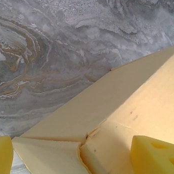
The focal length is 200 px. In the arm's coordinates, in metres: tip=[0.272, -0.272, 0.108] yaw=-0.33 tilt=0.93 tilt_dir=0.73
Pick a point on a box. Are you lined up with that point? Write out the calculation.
Box: pixel (146, 98)
Going straight down, the gripper lands at: (70, 147)
Gap right in the image: about 0.047 m
Gap up in the image: about 0.027 m
Image right, in the arm's axes = (cos(yaw), sin(yaw)) = (cos(-0.33), sin(-0.33)) = (0.946, -0.324)
Image up, in the arm's axes = (-sin(yaw), cos(yaw)) = (0.324, 0.946)
Move = gap right * image right + gap up * image up = 0.047 * (0.946, -0.324) + 0.027 * (0.324, 0.946) = (0.053, 0.010) m
Goal = tip + move = (0.272, -0.272) + (0.053, 0.010) = (0.325, -0.262) m
Distance to move = sqrt(0.053^2 + 0.010^2) = 0.054 m
Lined up (within 0.02 m)? 0.054 >= 0.02, so no
